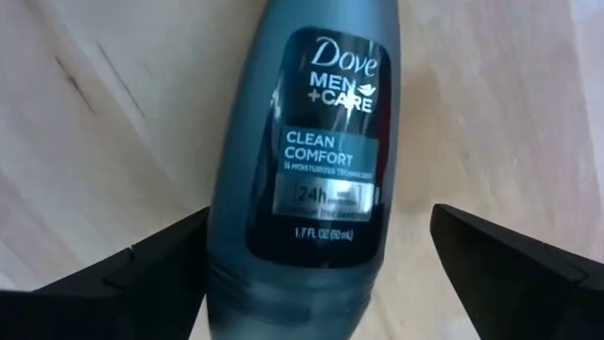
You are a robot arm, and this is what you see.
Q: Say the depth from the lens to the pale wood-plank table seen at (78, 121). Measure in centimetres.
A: 9.4 cm
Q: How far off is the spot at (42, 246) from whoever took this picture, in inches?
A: 4.2 in
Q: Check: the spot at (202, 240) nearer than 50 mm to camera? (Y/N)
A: N
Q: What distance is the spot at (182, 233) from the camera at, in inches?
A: 3.3 in
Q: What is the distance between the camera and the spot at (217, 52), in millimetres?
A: 91 mm
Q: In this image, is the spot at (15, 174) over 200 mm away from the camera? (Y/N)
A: N
